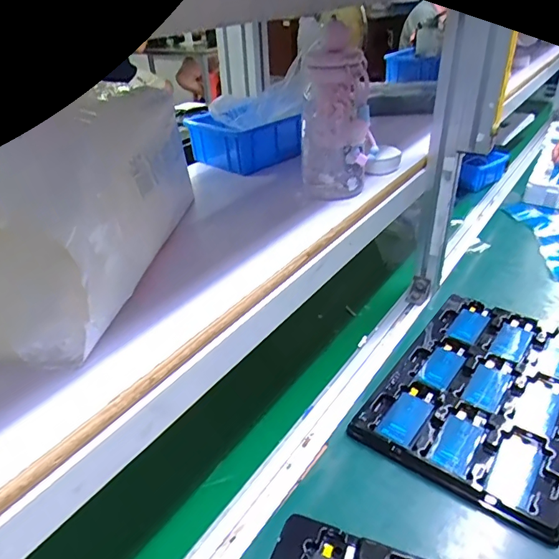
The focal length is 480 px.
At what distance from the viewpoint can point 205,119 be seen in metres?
0.685

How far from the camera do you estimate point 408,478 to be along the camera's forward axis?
1.734 feet

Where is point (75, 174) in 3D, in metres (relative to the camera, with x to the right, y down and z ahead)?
(-0.147, -0.076, 0.347)

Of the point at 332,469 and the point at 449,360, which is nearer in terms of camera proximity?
the point at 332,469

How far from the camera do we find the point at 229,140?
2.142 feet

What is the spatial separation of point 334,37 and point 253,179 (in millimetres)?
210

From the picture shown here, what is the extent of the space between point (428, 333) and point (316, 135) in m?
0.338

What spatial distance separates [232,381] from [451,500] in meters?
0.400

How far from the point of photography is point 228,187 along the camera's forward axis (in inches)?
25.13

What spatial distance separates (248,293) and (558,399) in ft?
1.419

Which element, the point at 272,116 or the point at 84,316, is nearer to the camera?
the point at 84,316

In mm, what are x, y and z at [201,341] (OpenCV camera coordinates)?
(-63, 49, 385)

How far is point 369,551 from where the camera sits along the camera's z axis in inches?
16.56

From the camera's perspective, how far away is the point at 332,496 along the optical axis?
523 millimetres

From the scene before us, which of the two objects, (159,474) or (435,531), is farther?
(159,474)

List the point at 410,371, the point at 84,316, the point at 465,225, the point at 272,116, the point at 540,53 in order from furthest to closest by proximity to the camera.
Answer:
the point at 540,53 > the point at 465,225 > the point at 272,116 > the point at 410,371 > the point at 84,316

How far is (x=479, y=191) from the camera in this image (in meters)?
1.143

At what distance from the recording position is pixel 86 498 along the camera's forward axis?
1.037 feet

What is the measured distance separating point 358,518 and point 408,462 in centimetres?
8.3

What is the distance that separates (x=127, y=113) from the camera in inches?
17.84

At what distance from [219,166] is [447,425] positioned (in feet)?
1.513

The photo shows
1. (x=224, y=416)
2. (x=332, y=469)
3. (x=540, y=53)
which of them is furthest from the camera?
(x=540, y=53)

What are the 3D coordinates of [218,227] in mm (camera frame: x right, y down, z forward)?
(-74, -63, 582)
